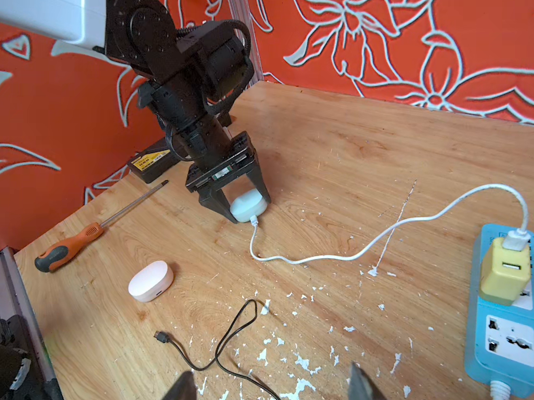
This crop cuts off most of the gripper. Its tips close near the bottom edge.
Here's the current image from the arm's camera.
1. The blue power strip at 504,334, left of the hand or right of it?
Right.
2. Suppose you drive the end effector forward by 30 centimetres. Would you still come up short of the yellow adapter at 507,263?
No.
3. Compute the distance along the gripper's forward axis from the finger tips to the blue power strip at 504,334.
11.7 centimetres.
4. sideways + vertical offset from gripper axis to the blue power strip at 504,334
Right 20.5 centimetres / down 9.9 centimetres.
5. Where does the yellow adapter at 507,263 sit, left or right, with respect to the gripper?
Right.
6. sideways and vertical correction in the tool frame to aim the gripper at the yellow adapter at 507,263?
Right 20.1 centimetres / down 4.2 centimetres.
